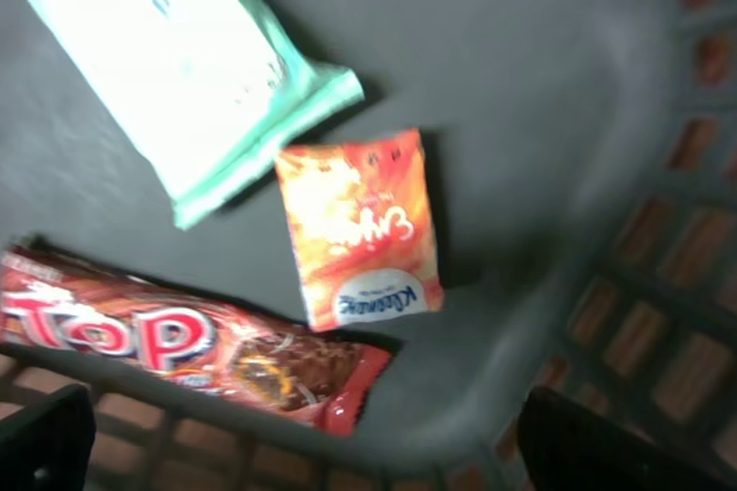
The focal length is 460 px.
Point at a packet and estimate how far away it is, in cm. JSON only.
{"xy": [352, 186], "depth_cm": 16.7}
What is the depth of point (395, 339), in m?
0.209
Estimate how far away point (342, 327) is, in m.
0.207
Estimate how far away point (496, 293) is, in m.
0.201
